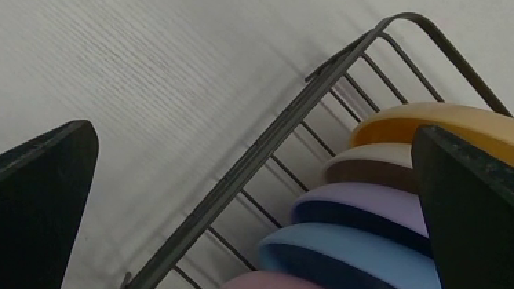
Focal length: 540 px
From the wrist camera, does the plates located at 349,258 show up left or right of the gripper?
right

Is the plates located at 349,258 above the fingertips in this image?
no

